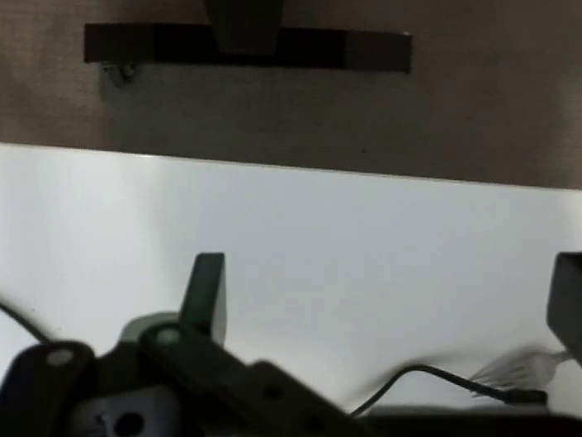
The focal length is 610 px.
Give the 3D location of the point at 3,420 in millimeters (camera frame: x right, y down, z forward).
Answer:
(-44, 31, 92)

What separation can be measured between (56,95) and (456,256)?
1.015 metres

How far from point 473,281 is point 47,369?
465 millimetres

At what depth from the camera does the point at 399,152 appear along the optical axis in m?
1.294

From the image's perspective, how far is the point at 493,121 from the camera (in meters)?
1.299

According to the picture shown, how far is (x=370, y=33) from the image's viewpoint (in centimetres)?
119.6

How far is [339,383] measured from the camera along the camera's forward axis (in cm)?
52.8

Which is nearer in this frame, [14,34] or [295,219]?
[295,219]

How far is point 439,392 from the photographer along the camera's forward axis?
531mm

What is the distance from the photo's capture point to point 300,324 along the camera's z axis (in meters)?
0.523

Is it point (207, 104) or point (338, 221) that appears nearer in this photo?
point (338, 221)

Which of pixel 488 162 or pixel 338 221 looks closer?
pixel 338 221

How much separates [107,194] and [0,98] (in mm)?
904

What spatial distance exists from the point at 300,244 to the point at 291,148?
786 millimetres

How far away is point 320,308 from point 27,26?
1.044 m

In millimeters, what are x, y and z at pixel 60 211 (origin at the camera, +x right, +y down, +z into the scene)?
(-195, -6, 508)

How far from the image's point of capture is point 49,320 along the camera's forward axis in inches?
20.23

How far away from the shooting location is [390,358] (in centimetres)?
52.8

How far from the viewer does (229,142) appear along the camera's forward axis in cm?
127.9

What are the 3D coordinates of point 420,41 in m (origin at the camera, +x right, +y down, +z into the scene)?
(0.274, -0.374, 1.283)

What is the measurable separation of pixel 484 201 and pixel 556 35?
3.128 ft
